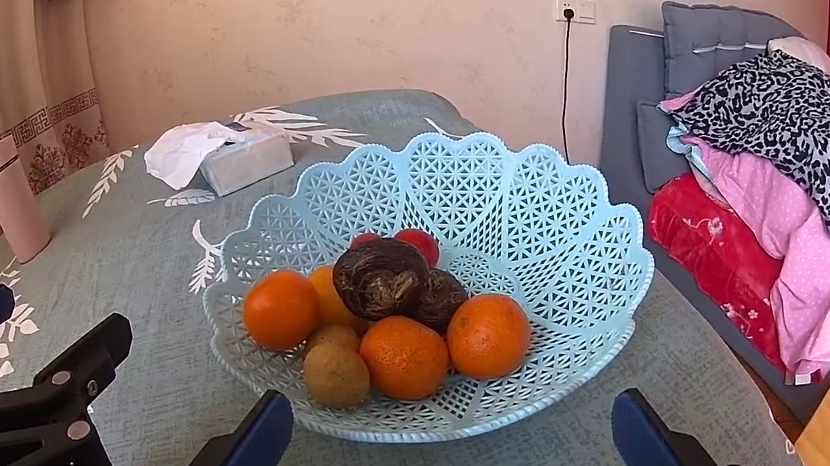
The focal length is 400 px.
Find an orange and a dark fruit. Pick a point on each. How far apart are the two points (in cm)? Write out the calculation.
Orange: at (407, 356), depth ≈ 15.7 cm
Dark fruit: at (382, 277), depth ≈ 16.6 cm
Difference across the image ≈ 3.4 cm
Depth difference = 16.6 - 15.7 = 0.9 cm
Straight-line distance = √(difference across the image² + depth difference²) = √(3.4² + 0.9²) = 3.5 cm
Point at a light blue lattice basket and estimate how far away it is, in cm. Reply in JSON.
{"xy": [530, 228], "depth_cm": 24.1}
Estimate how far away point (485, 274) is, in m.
0.234
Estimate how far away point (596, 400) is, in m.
0.166
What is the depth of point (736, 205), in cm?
96.0
